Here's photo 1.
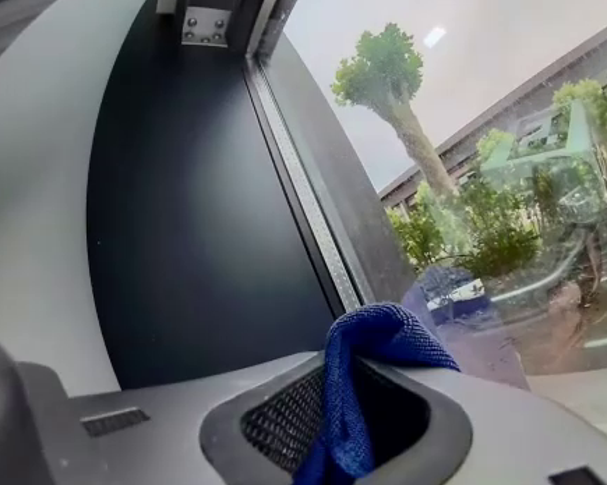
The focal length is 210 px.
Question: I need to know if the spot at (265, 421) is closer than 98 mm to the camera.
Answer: Yep

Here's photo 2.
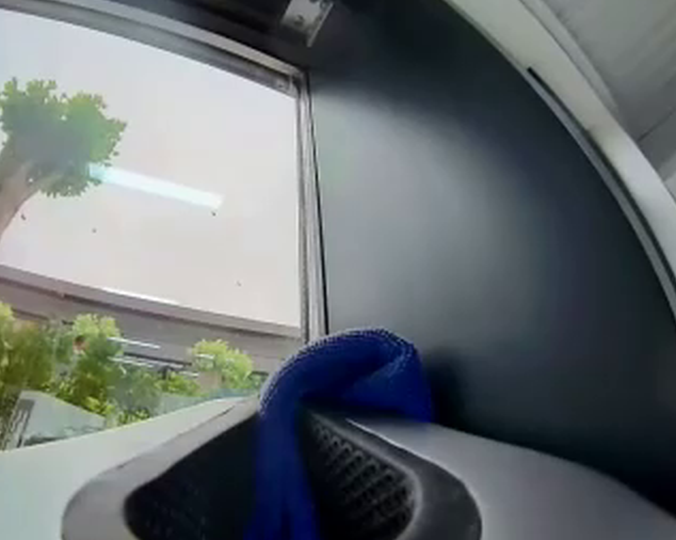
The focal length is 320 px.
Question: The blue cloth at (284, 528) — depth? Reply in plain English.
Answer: The range from the camera to the blue cloth at (284, 528) is 94 mm.

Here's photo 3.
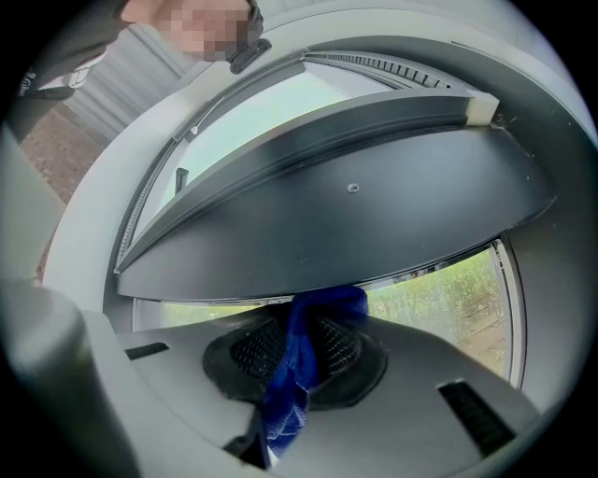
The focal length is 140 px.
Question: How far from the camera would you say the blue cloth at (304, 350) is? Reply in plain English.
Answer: The blue cloth at (304, 350) sits 93 mm from the camera.

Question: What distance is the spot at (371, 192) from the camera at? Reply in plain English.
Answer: The camera is separated from the spot at (371, 192) by 70 mm.

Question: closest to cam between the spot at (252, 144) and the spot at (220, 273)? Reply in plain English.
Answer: Of the spot at (252, 144) and the spot at (220, 273), the shallower in depth is the spot at (252, 144).

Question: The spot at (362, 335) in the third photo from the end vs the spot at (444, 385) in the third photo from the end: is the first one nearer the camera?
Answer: Nope

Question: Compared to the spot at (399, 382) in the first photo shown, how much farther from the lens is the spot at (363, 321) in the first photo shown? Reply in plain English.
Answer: The camera's distance to the spot at (363, 321) in the first photo shown is greater than its distance to the spot at (399, 382) in the first photo shown by 21 mm.

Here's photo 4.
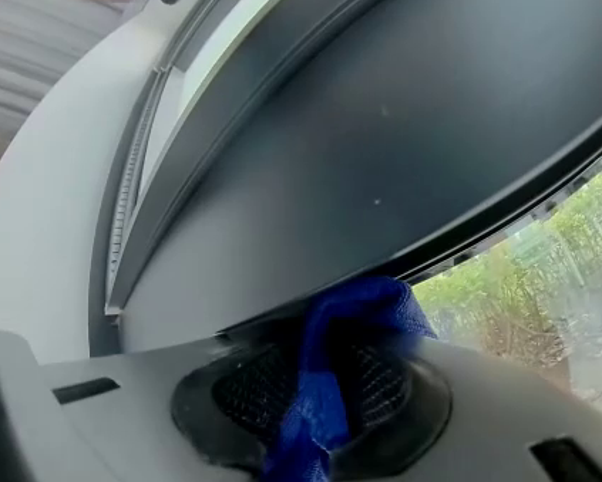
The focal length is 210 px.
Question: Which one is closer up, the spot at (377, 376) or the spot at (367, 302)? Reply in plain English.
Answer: For the spot at (377, 376) versus the spot at (367, 302), closer to the camera is the spot at (377, 376).

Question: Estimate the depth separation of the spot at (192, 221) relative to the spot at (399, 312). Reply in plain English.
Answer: The depth gap between the spot at (399, 312) and the farther spot at (192, 221) is 25 mm.

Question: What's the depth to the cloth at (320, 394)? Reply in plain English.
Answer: Along the camera's viewing axis, the cloth at (320, 394) is 98 mm out.

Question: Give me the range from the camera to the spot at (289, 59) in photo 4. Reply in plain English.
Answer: The spot at (289, 59) in photo 4 has a depth from the camera of 64 mm.

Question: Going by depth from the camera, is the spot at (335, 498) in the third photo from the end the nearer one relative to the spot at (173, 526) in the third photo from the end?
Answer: Nope

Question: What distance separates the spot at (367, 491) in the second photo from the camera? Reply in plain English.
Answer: The distance from the camera to the spot at (367, 491) in the second photo comes out to 78 mm.

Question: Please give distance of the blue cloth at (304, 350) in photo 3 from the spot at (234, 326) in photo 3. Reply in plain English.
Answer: The distance of the blue cloth at (304, 350) in photo 3 from the spot at (234, 326) in photo 3 is about 64 mm.

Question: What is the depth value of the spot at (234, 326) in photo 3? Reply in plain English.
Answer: In camera coordinates, the spot at (234, 326) in photo 3 has a depth of 63 mm.

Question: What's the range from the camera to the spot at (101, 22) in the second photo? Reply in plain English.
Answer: The z-distance from the camera to the spot at (101, 22) in the second photo is 179 mm.

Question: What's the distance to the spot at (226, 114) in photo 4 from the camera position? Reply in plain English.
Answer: Looking through the camera, the spot at (226, 114) in photo 4 is about 82 mm away.

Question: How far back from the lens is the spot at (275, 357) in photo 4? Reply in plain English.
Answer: Judging by eye, the spot at (275, 357) in photo 4 is 86 mm from the camera.

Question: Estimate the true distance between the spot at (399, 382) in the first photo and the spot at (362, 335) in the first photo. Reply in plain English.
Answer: A straight line from the spot at (399, 382) in the first photo to the spot at (362, 335) in the first photo would be 27 mm long.

